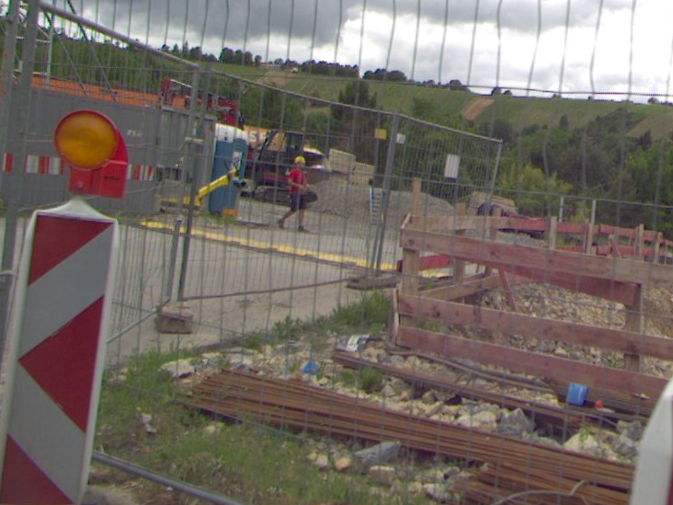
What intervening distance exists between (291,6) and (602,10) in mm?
1101

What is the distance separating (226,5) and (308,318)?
5166 mm

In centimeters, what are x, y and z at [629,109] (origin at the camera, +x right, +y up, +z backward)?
(77, 36, -230)

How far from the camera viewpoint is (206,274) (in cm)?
1055

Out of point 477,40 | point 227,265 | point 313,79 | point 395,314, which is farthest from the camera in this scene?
point 227,265

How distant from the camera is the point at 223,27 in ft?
10.8

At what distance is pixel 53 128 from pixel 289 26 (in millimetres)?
1380

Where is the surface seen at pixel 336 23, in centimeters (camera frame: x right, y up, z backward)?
(1, 70, -289)

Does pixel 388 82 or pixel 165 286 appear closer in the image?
pixel 388 82

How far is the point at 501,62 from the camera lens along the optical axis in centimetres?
253

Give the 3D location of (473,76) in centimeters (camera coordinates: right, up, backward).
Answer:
(40, 50, -265)

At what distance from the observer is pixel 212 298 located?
800cm

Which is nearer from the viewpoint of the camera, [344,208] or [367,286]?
[367,286]

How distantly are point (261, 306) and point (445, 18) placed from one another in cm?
624

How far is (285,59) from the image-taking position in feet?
9.94

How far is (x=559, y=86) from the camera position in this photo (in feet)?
8.07

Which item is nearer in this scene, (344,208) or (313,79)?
(313,79)

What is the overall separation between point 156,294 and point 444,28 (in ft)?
21.8

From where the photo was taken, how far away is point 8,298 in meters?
7.99

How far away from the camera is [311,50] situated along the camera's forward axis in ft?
9.86

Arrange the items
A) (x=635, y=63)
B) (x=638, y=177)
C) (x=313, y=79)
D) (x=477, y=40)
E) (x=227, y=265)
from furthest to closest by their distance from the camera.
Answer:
(x=638, y=177) > (x=227, y=265) > (x=313, y=79) > (x=477, y=40) > (x=635, y=63)

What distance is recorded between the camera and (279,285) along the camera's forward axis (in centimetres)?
1019

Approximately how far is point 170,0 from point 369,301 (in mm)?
5565
